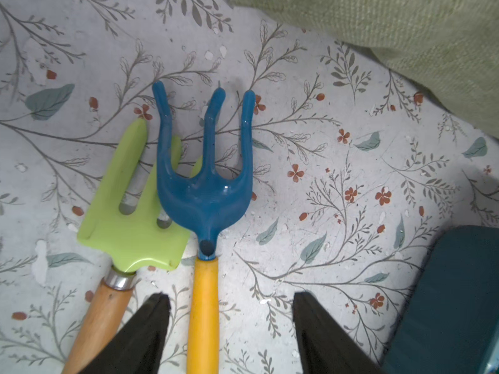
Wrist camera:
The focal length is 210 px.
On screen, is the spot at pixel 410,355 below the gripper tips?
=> Yes.
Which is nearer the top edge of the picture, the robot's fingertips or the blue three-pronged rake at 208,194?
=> The blue three-pronged rake at 208,194.
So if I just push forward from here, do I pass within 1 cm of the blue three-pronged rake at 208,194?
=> No.
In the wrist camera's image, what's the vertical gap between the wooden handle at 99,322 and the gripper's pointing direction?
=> Down: 4.4 cm.
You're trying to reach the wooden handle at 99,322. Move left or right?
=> Left.
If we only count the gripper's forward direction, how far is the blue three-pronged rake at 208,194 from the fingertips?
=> 6.6 cm.
